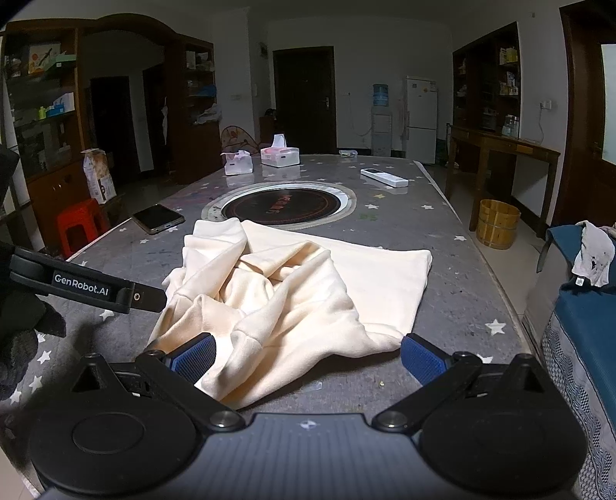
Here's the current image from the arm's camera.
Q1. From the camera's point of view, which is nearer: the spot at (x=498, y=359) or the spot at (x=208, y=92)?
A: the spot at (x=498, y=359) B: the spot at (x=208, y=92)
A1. A

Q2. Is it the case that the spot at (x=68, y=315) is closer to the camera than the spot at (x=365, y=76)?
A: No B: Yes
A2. B

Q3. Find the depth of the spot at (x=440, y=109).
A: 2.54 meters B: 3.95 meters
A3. B

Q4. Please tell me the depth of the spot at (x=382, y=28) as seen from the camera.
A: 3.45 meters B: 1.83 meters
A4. A

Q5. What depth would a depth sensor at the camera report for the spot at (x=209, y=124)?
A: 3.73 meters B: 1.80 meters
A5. A

